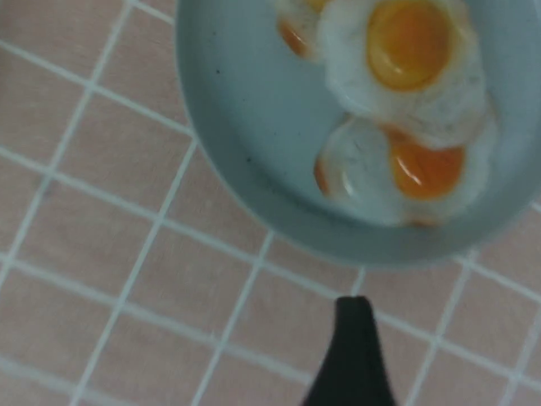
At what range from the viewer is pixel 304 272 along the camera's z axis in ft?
0.765

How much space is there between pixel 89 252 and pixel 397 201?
13.7 centimetres

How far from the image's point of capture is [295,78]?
229mm

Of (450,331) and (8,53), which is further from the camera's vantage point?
(450,331)

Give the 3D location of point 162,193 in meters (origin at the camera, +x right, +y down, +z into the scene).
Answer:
(-0.047, -0.004, 0.222)

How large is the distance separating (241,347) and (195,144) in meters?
0.093

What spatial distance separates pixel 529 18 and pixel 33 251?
245mm

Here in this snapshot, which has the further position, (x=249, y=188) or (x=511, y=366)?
(x=511, y=366)

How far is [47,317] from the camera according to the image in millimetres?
214

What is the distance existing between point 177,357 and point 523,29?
0.220 metres

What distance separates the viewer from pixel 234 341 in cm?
22.8

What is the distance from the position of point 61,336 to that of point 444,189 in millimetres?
181

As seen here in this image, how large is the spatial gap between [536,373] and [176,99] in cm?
21.9

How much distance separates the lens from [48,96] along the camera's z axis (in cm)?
21.4

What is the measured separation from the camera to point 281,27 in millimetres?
225

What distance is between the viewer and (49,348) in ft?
0.705

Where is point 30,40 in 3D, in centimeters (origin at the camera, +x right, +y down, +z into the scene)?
(-9.8, -6.6, 21.3)

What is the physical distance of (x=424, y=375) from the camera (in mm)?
244

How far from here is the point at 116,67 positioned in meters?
0.218

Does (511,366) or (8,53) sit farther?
(511,366)

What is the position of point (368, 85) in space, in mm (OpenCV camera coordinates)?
(44, -53, 230)
